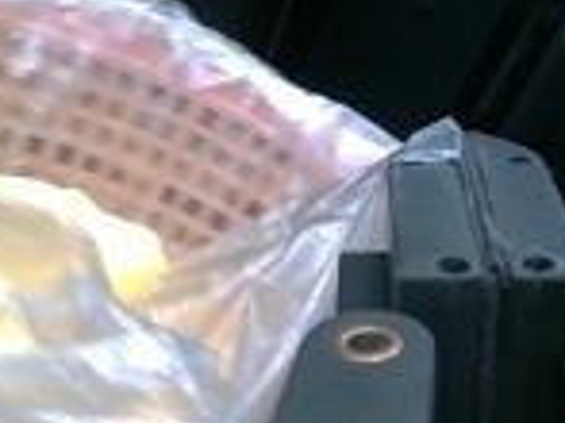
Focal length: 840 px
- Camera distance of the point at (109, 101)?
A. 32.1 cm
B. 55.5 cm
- A
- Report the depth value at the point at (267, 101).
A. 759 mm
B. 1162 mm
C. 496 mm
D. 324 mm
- D
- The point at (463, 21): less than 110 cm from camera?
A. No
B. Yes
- A
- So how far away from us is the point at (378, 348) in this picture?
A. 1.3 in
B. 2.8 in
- B
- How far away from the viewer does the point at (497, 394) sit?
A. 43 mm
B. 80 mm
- B
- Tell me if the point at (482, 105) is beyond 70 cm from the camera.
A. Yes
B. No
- A
